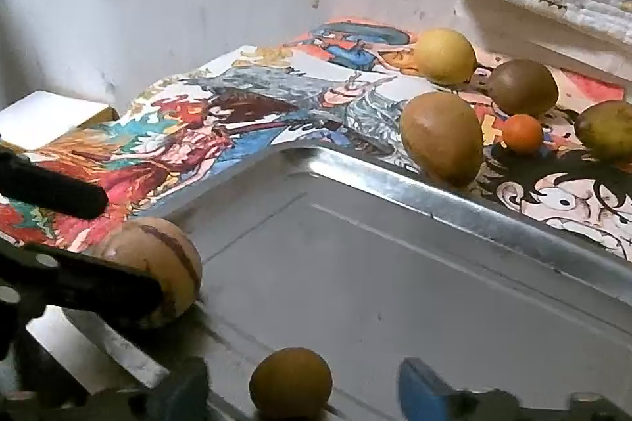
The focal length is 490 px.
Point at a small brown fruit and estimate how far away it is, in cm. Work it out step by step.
Pixel: (289, 384)
Edge pixels: (249, 385), (332, 381)
Size in the image = sqrt((332 - 249)**2 + (385 - 381)**2) = 83 px
True size ~ 3.0 cm
Depth = focal length * true size / size in the image = 490 * 3.0 / 83 = 17.7 cm
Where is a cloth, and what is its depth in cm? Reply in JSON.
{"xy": [619, 211], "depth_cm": 29.0}
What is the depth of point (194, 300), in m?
0.233
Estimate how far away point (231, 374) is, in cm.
20.1
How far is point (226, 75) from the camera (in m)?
0.435
